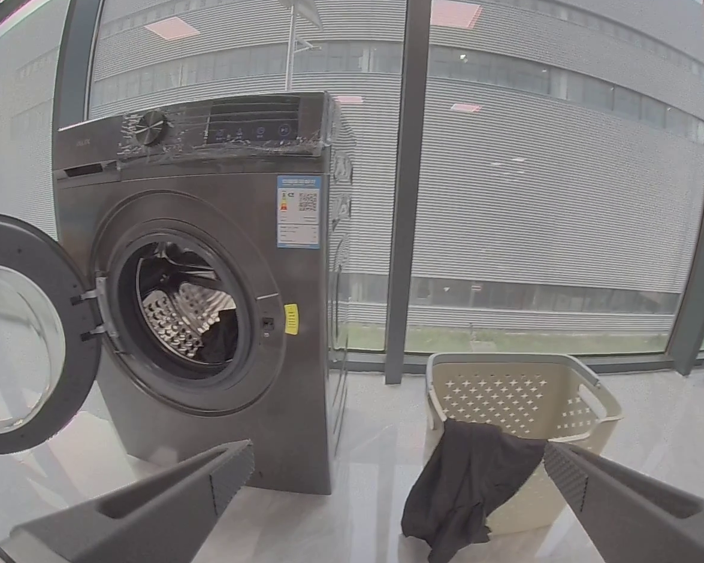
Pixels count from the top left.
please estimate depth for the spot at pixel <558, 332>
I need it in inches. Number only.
44.9
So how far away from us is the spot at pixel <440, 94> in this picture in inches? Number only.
36.4
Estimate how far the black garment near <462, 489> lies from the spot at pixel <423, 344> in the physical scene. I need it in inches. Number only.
31.0
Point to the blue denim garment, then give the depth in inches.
No blue denim garment visible.
